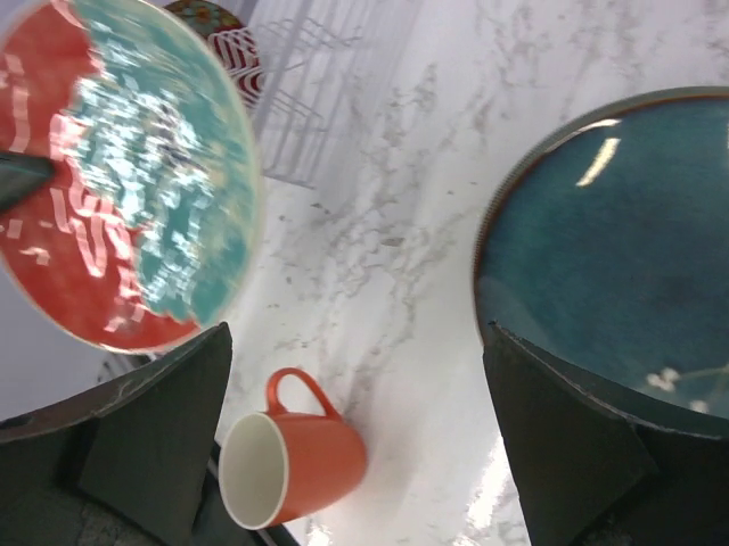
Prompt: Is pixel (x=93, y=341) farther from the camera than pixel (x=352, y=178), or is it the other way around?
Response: pixel (x=352, y=178)

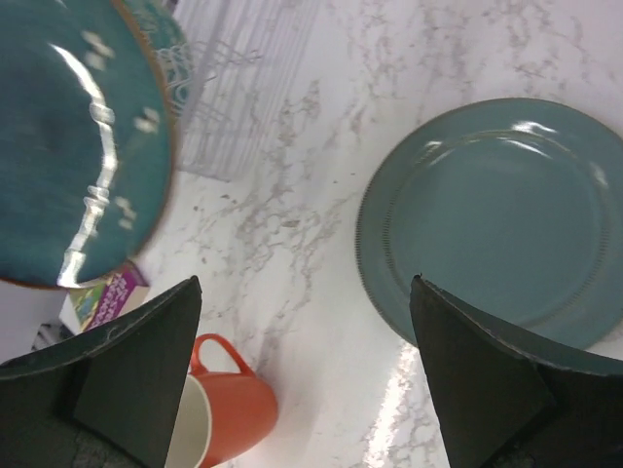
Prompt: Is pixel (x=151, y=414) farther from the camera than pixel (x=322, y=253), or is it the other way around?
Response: pixel (x=322, y=253)

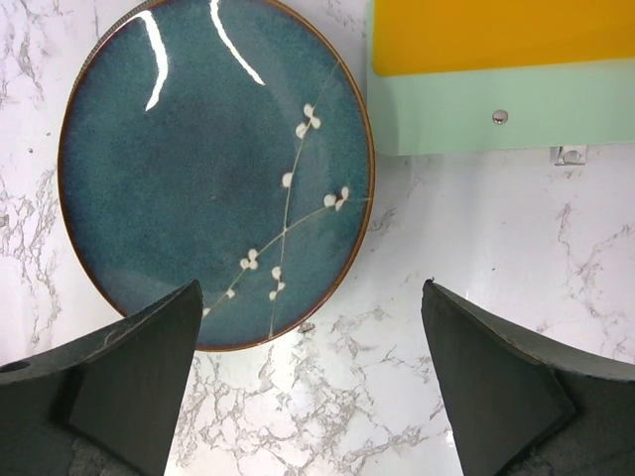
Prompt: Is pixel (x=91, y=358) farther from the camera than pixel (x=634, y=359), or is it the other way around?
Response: pixel (x=634, y=359)

